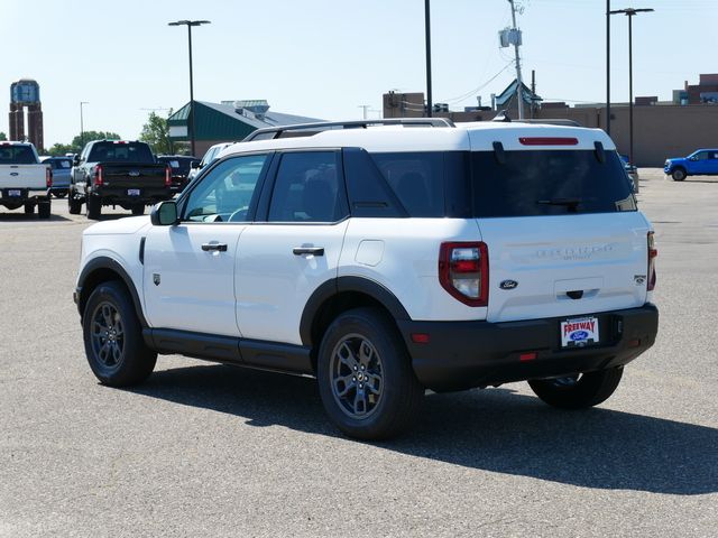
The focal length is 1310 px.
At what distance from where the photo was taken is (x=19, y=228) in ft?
106

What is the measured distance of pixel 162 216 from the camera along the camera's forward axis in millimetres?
9164

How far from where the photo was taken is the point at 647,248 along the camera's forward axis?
8078mm

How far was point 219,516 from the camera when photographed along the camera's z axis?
6051mm

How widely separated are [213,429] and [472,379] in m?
1.74

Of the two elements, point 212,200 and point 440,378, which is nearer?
point 440,378

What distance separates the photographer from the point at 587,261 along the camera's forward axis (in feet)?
25.2

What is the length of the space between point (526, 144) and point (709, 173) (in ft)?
228

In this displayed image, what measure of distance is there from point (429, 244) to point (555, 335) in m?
0.92

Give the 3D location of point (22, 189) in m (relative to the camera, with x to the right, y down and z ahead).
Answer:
(-9.40, -2.21, 36.56)

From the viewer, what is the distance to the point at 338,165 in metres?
8.05

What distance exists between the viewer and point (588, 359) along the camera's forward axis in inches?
303

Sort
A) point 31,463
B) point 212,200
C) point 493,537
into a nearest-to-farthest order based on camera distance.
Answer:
point 493,537 < point 31,463 < point 212,200

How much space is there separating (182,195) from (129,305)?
0.92 metres

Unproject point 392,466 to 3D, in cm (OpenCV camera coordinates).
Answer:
(18, 107, 707)

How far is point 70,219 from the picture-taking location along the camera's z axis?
37.1 metres

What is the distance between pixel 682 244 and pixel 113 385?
1656cm

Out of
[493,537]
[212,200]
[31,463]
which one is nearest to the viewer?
[493,537]

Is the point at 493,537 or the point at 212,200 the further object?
the point at 212,200

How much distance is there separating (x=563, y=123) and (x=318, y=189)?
5.33 ft

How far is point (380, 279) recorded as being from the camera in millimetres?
7512

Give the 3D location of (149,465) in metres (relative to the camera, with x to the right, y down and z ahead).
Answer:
(-1.13, 1.07, 7.07)
